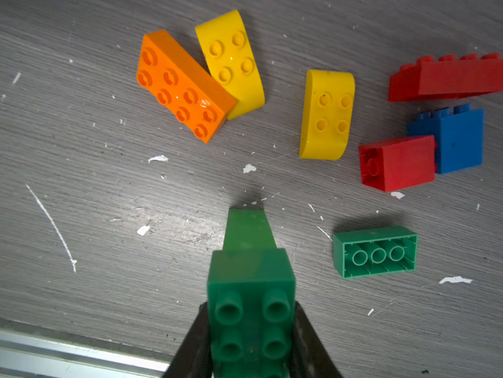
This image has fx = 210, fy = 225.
the orange two-by-four plastic brick at x=171, y=75_width	3.7 centimeters
line length the green brick at x=376, y=251 to the orange two-by-four plastic brick at x=171, y=75	20.2 centimeters
depth reading for the green brick at x=376, y=251	18.3 centimeters
the green brick at x=376, y=251 longest visible dimension	6.8 centimeters
